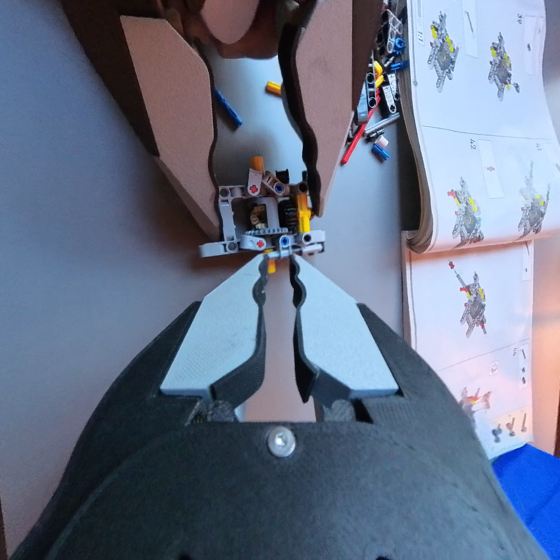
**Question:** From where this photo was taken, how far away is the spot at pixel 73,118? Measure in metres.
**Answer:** ~0.129 metres.

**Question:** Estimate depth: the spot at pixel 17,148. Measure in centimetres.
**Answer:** ~12.3 centimetres.

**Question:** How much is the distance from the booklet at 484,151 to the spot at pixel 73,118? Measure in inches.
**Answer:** ~12.3 inches.

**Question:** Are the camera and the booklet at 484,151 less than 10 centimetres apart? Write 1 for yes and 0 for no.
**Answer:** 0

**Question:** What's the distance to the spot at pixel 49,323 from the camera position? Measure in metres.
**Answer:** ~0.133 metres.

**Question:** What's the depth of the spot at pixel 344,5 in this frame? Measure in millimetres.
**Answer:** ~85 millimetres.

